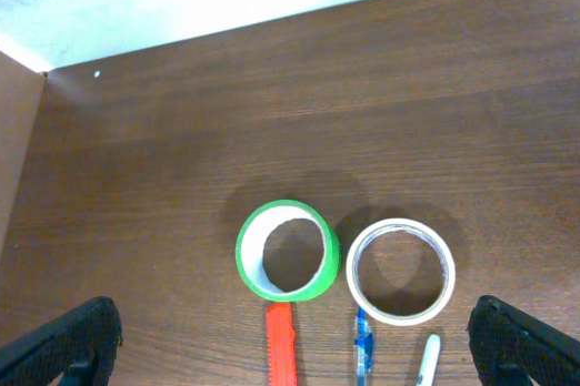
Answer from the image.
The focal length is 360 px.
What's the depth to the green tape roll near (x=277, y=212)?
Answer:
Approximately 35.0 centimetres.
Determine whether the white tape roll near (x=395, y=224) is wider than 4 centimetres. (yes/no)
Answer:
Yes.
What depth would a depth sensor at the camera report for the white tape roll near (x=395, y=224)?
Answer:
Approximately 32.8 centimetres.
Roughly how far is the green tape roll near (x=277, y=212) from the white tape roll near (x=395, y=224) in the actual scene?
Answer:
Approximately 11.1 centimetres.
